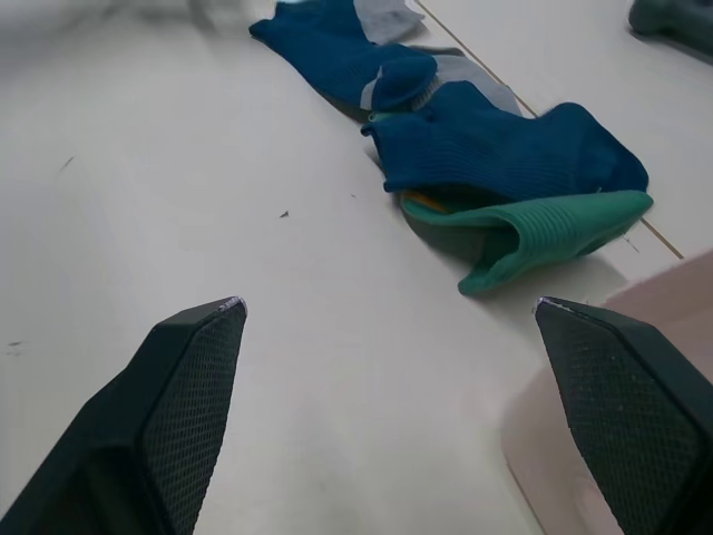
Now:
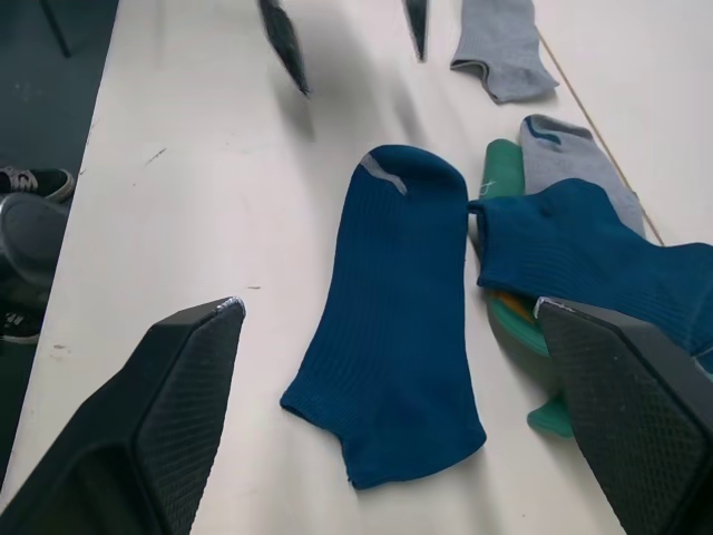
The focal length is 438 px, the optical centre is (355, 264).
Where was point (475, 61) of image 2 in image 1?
hidden
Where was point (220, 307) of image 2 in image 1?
on the gripper
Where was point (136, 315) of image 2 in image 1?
hidden
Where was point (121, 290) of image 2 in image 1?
hidden
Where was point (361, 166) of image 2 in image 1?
hidden
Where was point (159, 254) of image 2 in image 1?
hidden
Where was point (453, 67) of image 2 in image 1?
hidden
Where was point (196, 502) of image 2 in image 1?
on the gripper
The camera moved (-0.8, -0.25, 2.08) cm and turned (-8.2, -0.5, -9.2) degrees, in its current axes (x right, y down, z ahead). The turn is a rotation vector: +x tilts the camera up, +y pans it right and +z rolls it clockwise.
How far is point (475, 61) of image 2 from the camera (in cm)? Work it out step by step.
In image 1: hidden, so can't triangulate
Depth by eye ≈ 37.4 cm
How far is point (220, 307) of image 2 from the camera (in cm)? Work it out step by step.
In image 1: it moves with the camera, so can't triangulate
Depth by eye ≈ 9.1 cm
